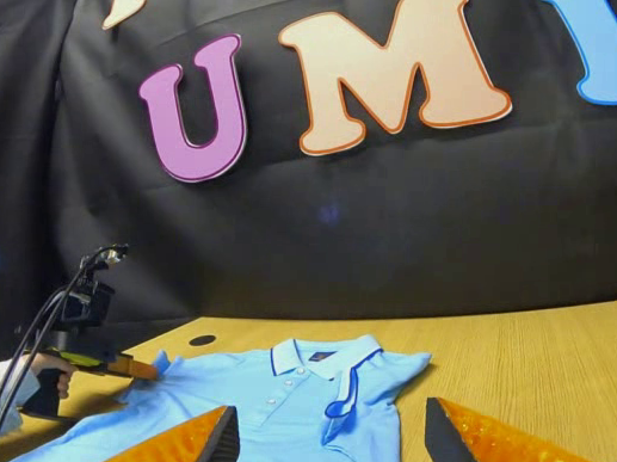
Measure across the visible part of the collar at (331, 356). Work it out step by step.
True size: about 14.5 cm
Edge pixels: (271, 360), (369, 355)
Size in the image = sqrt((369 - 271)^2 + (360 - 355)^2) = 98 px
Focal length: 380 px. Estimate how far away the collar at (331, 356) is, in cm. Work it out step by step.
Distance = focal length * true size / size in the image = 380 * 14.5 / 98 = 56.2 cm
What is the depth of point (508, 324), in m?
0.528
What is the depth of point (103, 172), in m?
0.824
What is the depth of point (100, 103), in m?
0.784
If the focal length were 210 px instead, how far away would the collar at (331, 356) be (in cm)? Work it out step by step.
Distance = focal length * true size / size in the image = 210 * 14.5 / 98 = 31.1 cm
